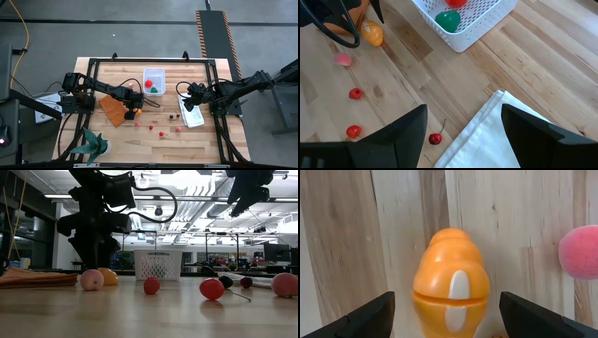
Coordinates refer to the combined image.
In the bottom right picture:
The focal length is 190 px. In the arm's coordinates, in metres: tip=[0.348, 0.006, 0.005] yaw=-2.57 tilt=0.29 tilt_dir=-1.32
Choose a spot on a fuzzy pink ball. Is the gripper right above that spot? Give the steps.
Fuzzy pink ball: at (590, 252)
Where the gripper would land: (451, 301)
Gap right in the picture ≈ 0.082 m
Gap up in the picture ≈ 0.028 m
Picture right, in the arm's axes = (cos(yaw), sin(yaw)) = (cos(-2.57), sin(-2.57)) = (-0.841, -0.541)
Picture up, in the arm's axes = (-sin(yaw), cos(yaw)) = (0.541, -0.841)
Move = gap right * picture right + gap up * picture up = 0.082 * (-0.841, -0.541) + 0.028 * (0.541, -0.841) = (-0.054, -0.068) m
Goal = tip + move = (0.348, 0.006) + (-0.054, -0.068) = (0.294, -0.062) m
Distance to move = sqrt((-0.054)^2 + (-0.068)^2) = 0.087 m
Lined up (within 0.02 m)? 0.087 >= 0.02, so no
